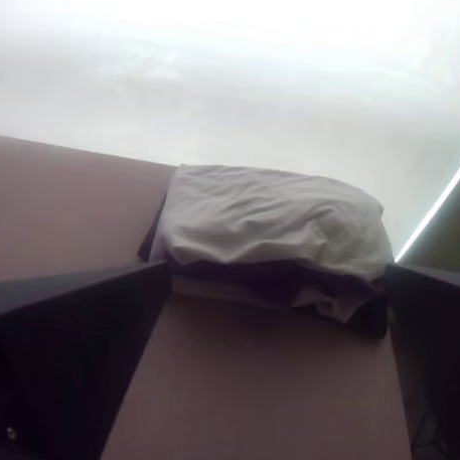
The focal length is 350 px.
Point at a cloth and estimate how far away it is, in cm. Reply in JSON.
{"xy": [271, 237], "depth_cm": 37.9}
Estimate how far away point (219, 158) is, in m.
0.73
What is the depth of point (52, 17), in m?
0.49
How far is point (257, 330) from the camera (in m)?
0.40
